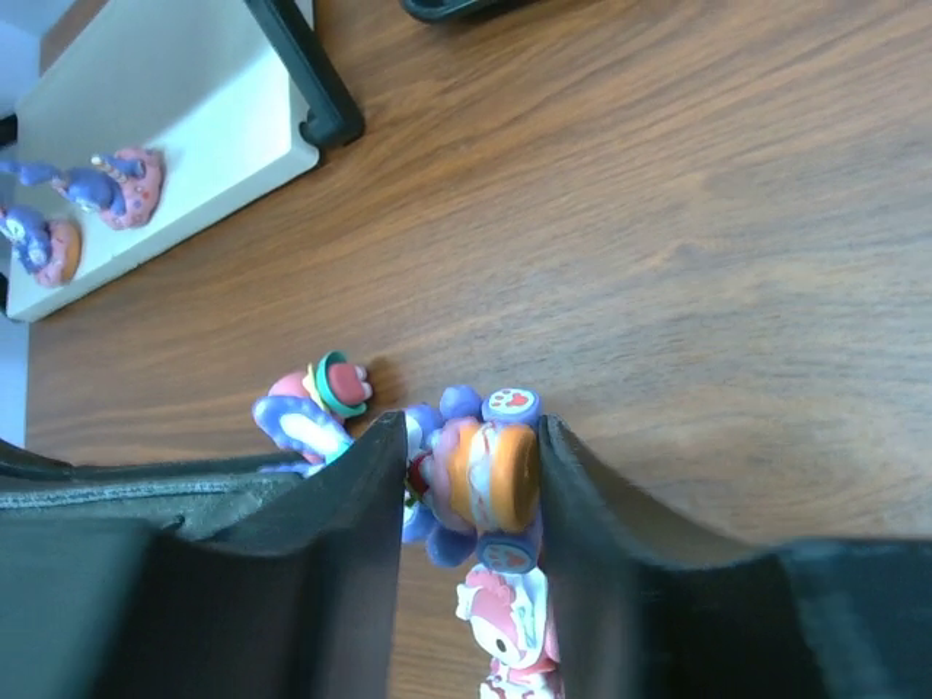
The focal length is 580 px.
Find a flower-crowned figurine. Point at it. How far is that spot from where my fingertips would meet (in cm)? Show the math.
Where the fingertips would meet: at (472, 427), depth ≈ 14.9 cm
Flower-crowned figurine: at (47, 246), depth ≈ 47.6 cm
Forward = object depth - fingertip depth = 47.6 - 14.9 = 32.7 cm
Right of the fingertips ≈ -36.1 cm
Down from the fingertips ≈ -11.2 cm
Total distance = √(forward² + right² + down²) = √(32.7² + (-36.1)² + (-11.2)²) = 50.0 cm
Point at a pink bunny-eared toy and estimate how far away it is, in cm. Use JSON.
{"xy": [506, 607], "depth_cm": 21.5}
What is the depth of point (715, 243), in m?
0.220
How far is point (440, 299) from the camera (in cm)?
29.5
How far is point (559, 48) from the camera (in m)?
0.266
